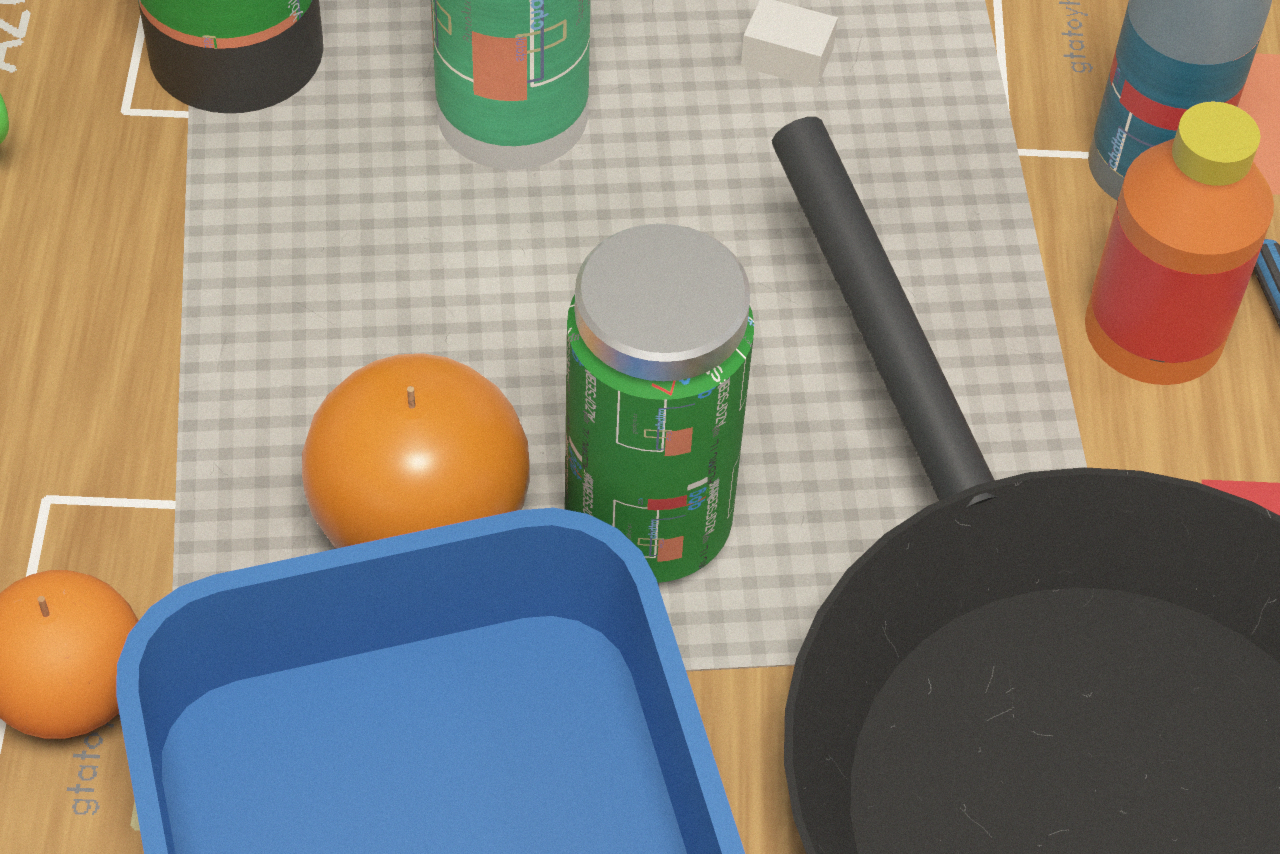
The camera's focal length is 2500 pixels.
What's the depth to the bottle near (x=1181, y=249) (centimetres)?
93.8 cm or so.

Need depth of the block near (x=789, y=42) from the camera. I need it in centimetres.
I'd estimate 107.8 cm.

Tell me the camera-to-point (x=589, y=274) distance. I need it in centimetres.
Somewhere near 84.3 cm.

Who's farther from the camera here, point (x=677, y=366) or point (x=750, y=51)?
Point (x=750, y=51) sits farther back.

